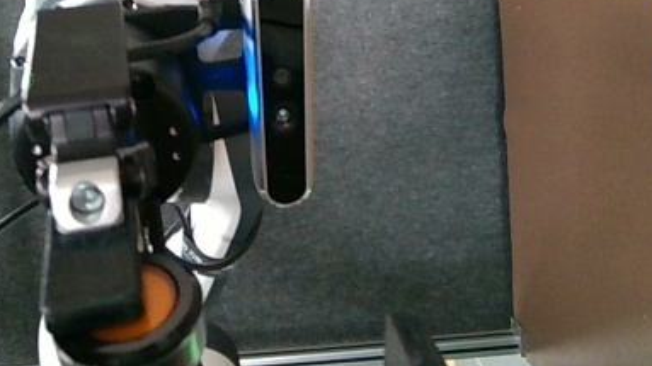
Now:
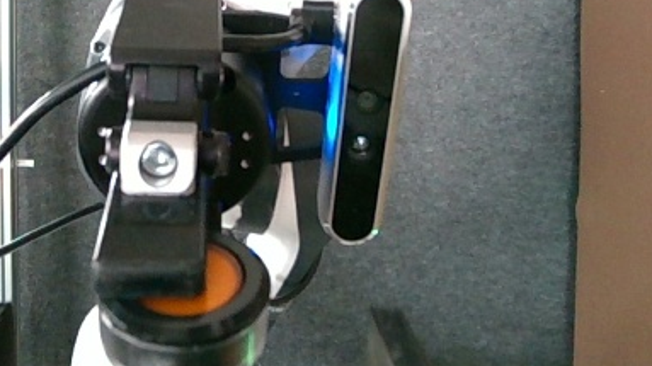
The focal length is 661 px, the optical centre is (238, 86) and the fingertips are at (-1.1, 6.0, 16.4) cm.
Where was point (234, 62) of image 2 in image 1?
[149, 66]
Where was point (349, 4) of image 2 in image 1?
out of view
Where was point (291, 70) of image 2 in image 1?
[209, 54]
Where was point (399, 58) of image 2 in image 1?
[305, 34]
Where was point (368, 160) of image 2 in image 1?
[292, 130]
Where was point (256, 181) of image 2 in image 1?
[190, 165]
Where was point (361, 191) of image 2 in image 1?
[290, 158]
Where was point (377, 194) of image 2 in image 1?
[305, 160]
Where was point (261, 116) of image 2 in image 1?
[184, 110]
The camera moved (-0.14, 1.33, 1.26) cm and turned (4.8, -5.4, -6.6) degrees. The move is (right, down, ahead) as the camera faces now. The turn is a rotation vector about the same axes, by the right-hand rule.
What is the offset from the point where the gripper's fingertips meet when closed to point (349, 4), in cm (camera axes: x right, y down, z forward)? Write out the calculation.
Same point in image 1: out of view, so can't triangulate
Depth ~ 19.8 cm
Right of the camera = (x - centre x) * depth / focal length = (349 - 238) * 19.8 / 661 = 3.3 cm
Down from the camera = (y - centre y) * depth / focal length = (4 - 86) * 19.8 / 661 = -2.5 cm
Offset = (right, down, depth) - fingertips = (3.3, -2.5, 19.8) - (-1.1, 6.0, 16.4) = (4.4, -8.5, 3.4) cm
Is that point where the fingertips would close? no
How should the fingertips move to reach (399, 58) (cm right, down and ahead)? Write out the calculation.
Same point in image 1: (305, 34)
Lens distortion: small
Corrected for the turn = (305, 34) rotated by (-4.8, 5.4, 6.6) degrees = (371, 101)
Shift in y = 101 - 58 = 43 px
Pixels from centre = 101 - 86 = 15 px
Depth = (focal length * move down - pixels from centre * move ahead) / shift = (661 * 1.33 - 15 * 1.26) / 43 = (879.13 - 18.9) / 43 = 860.23 / 43 = 20.0 cm
Right of the camera = (x - centre x) * depth / focal length = (399 - 238) * 20.0 / 661 = 4.9 cm
Down from the camera = (y - centre y) * depth / focal length = (58 - 86) * 20.0 / 661 = -0.8 cm
Offset = (right, down, depth) - fingertips = (4.9, -0.8, 20.0) - (-1.1, 6.0, 16.4) = (6.0, -6.8, 3.6) cm
Is that point where the fingertips would close? no
